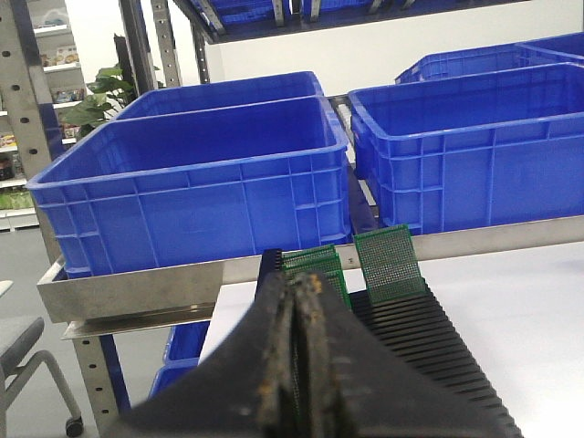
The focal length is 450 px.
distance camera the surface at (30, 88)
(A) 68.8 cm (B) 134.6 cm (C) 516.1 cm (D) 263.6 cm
(A) 68.8 cm
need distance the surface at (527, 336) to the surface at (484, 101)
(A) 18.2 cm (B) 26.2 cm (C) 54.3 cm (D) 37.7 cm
(C) 54.3 cm
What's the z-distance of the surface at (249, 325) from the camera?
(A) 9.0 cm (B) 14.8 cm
(A) 9.0 cm
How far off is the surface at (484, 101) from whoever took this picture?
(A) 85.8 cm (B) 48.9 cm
(A) 85.8 cm
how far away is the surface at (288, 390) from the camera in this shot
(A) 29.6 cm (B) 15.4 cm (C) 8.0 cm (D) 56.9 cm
(C) 8.0 cm
